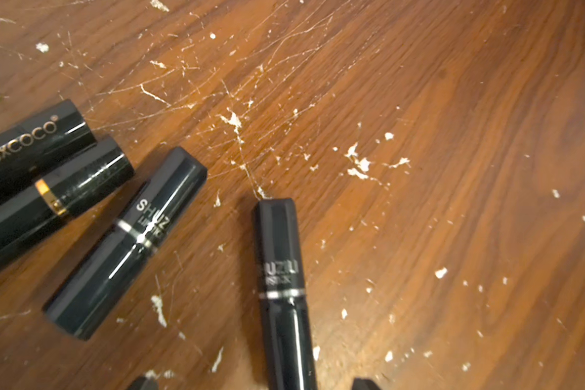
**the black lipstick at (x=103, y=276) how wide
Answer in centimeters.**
Approximately 1.7 cm

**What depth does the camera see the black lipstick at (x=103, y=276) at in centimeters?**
Approximately 12.2 cm

